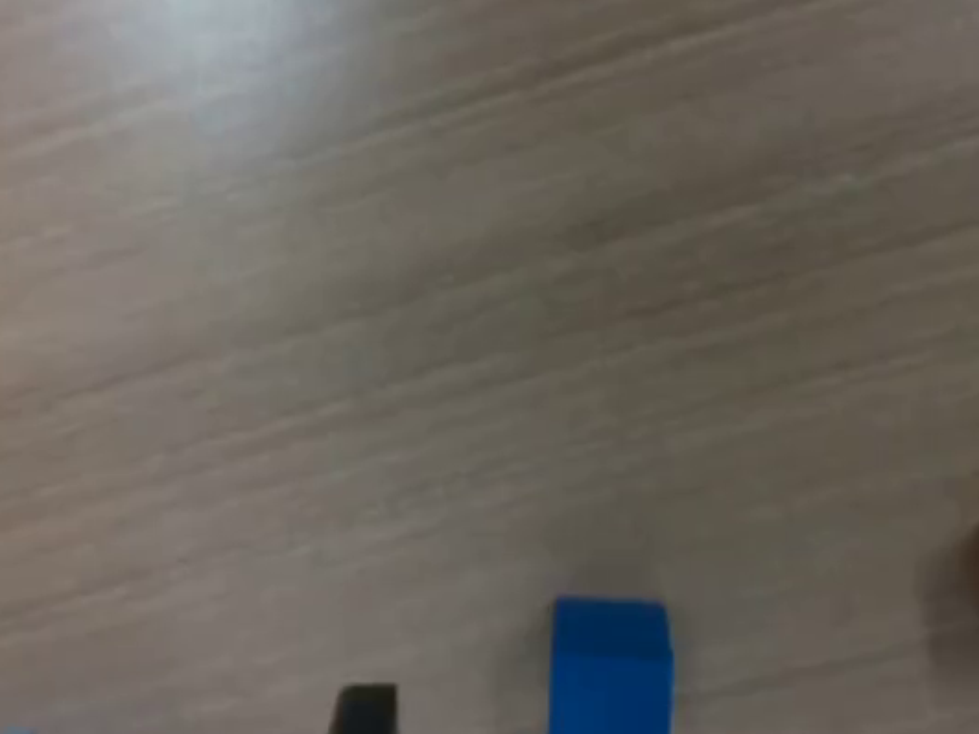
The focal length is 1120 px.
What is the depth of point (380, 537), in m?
0.260
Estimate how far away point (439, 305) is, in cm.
25.0
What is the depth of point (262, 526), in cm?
26.1
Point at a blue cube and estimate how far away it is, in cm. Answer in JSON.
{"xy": [611, 703], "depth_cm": 23.6}
